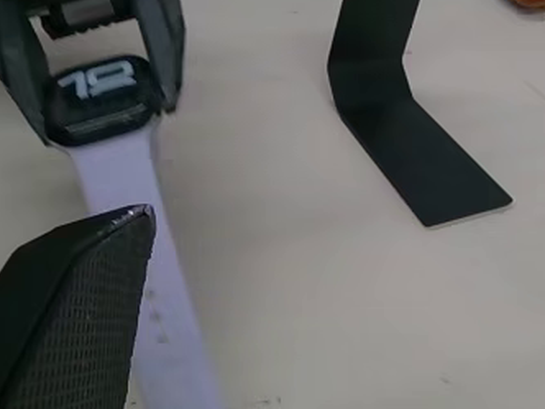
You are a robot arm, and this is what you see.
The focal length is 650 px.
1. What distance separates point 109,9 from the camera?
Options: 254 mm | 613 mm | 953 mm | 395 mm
254 mm
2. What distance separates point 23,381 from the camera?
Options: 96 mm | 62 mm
62 mm
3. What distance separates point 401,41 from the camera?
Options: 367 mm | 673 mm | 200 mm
367 mm
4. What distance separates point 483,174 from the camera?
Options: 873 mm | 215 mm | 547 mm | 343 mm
343 mm
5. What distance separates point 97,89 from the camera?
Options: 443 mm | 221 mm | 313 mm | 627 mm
221 mm
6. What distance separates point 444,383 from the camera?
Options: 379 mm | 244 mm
244 mm
